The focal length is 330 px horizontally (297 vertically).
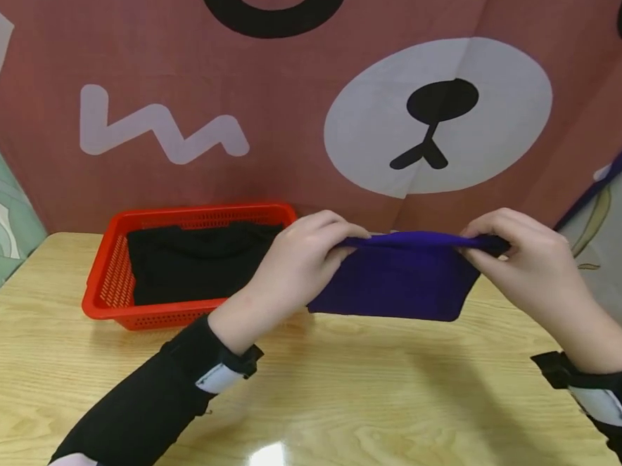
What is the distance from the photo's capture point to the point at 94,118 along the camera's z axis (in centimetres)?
49.0

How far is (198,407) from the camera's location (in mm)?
299

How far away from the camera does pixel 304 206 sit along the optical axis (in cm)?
66.0

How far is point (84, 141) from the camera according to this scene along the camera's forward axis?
1.691 feet

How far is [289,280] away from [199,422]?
291 millimetres

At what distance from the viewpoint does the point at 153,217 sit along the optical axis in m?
0.587

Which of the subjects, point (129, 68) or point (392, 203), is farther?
point (392, 203)

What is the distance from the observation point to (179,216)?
1.968 feet

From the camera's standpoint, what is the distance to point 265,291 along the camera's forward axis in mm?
297

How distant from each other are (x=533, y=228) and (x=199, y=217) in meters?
0.497

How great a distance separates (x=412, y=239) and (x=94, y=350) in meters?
0.485

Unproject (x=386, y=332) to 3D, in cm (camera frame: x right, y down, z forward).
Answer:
(12.0, 18.2, 57.8)

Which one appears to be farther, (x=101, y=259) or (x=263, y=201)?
(x=263, y=201)

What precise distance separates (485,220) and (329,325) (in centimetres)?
31.2

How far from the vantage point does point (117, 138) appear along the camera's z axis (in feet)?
1.696

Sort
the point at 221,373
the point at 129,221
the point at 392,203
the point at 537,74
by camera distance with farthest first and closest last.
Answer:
the point at 392,203 > the point at 129,221 > the point at 537,74 > the point at 221,373

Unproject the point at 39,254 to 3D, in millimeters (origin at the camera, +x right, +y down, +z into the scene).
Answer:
(-561, 52, 611)

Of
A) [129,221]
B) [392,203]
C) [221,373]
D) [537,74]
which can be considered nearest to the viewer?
[221,373]

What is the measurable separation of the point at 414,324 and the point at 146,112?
59.4 centimetres

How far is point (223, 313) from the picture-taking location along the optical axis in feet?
0.981

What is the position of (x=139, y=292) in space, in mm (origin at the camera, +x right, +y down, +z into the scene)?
(-369, 144, 670)

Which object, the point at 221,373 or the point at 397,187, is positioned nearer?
the point at 221,373

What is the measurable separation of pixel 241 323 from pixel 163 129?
40.2 cm
